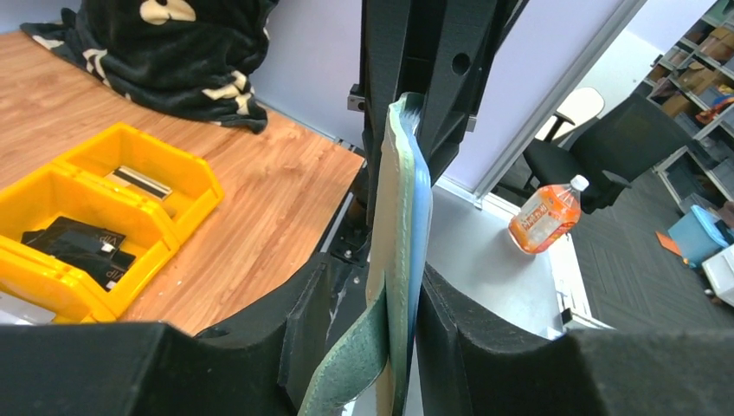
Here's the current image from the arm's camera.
Distance between point [658, 56] and point [204, 172] please
[metres] Tell me briefly.
Roughly 3.814 m.
Depth estimate for point [524, 217], please. [metres] Tell me briefly.
Around 0.852 m.
does point [434, 282] sit further than 0.07 m away from the lens
Yes.
Which is more close to camera, point [216, 60] or point [658, 56]? Tell me briefly.
Point [216, 60] is closest.
I'd like the distance from the camera to point [204, 172]. [metres] Tell me briefly.
I'd estimate 0.564 m.
I'm trying to figure out if point [466, 126] or point [710, 298] is closer to the camera. Which? Tell me briefly.
Point [466, 126].
What's the 3D distance point [434, 282] to point [216, 60] (metres)? Tell me briefly.
~0.734 m
